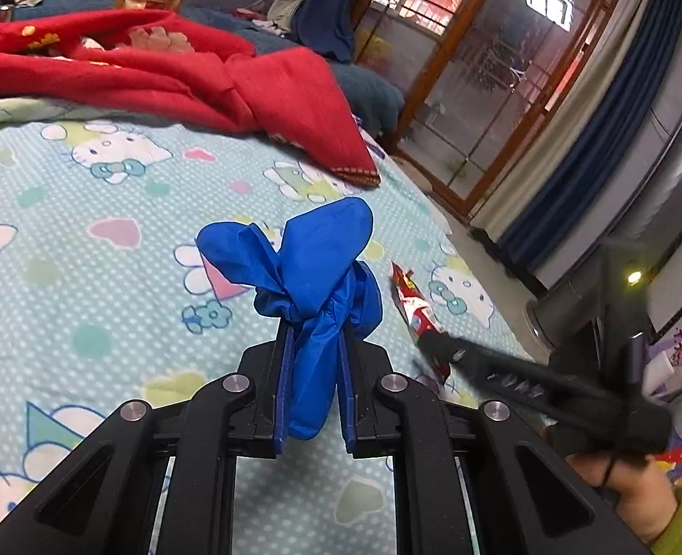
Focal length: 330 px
camera proximity the red snack wrapper near (411, 300) vs the Hello Kitty bedsheet near (41, 233)	The Hello Kitty bedsheet.
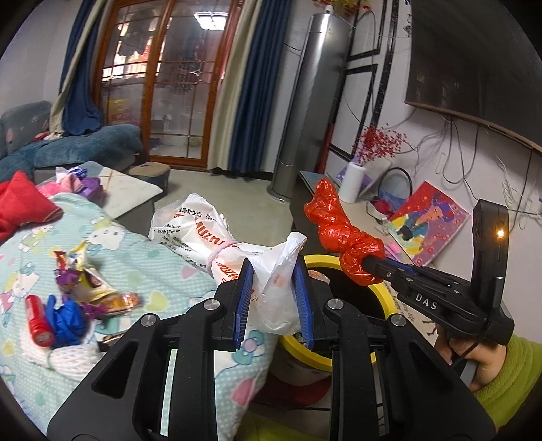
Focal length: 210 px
camera proximity the red bag near (342, 234) vs the surface at (144, 139)	The red bag near (342, 234).
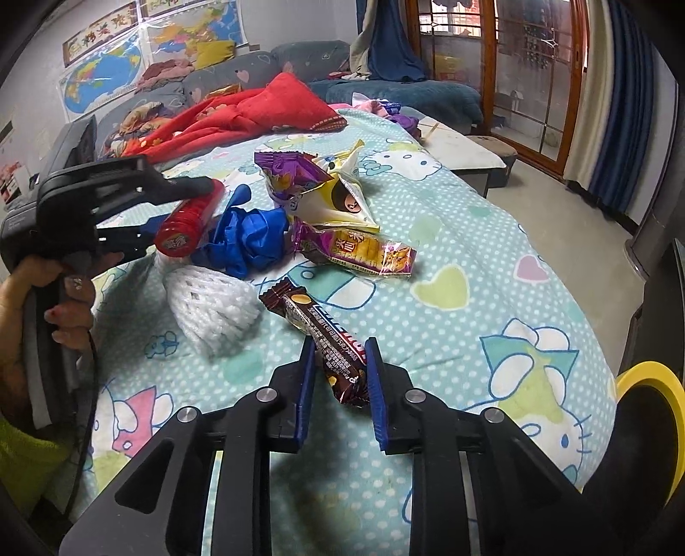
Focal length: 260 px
camera proximity the brown candy bar wrapper near (325, 337) vs the surface at (290, 403)	The surface at (290, 403).
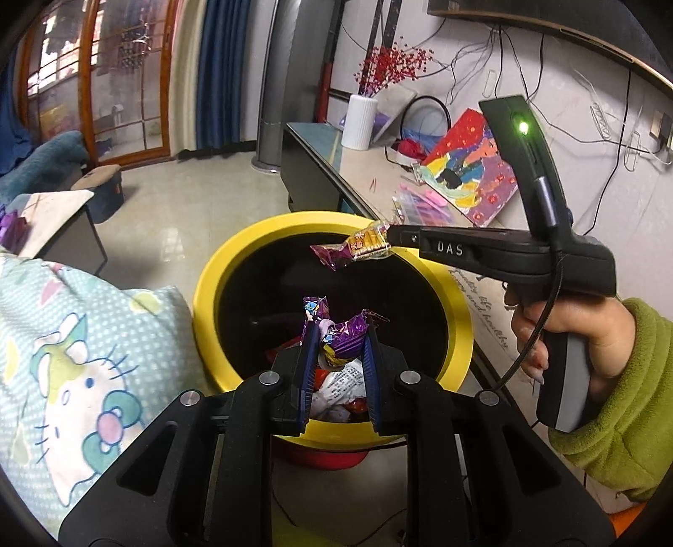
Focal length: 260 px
camera proximity the yellow-rimmed bin near (253, 248) vs the crumpled purple wrapper near (342, 333)	The crumpled purple wrapper.
